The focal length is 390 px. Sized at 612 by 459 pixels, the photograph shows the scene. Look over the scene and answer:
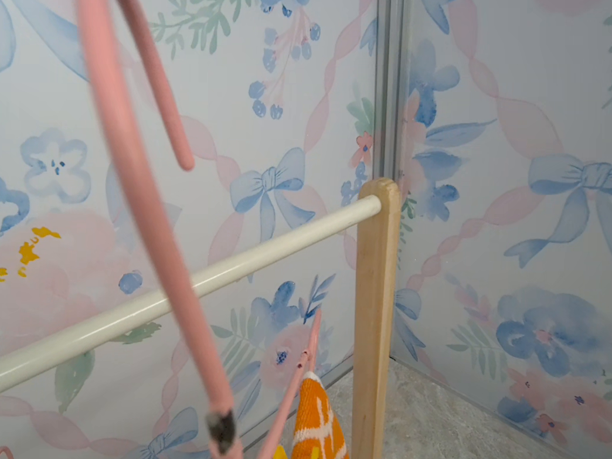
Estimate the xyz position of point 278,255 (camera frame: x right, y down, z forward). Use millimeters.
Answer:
(-18, 15, 229)

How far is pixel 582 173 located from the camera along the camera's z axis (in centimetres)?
56.4

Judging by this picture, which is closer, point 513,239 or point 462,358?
point 513,239

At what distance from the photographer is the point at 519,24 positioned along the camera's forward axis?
565mm

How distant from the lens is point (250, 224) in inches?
22.54

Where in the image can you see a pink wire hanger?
(131,169)

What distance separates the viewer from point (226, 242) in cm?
54.9

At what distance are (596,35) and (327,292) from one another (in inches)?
18.36

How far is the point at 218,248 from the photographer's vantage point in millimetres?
541

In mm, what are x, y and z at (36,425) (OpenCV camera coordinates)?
(-320, 218, 401)

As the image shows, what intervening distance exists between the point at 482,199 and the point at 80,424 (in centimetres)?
64.6

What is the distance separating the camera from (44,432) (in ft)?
1.342

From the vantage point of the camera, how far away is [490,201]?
65.1 centimetres

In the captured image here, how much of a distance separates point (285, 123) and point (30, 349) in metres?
0.475

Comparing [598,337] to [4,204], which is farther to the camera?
[598,337]

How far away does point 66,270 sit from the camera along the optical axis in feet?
1.309

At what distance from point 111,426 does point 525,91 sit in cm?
68.1

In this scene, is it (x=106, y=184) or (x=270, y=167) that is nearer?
(x=106, y=184)
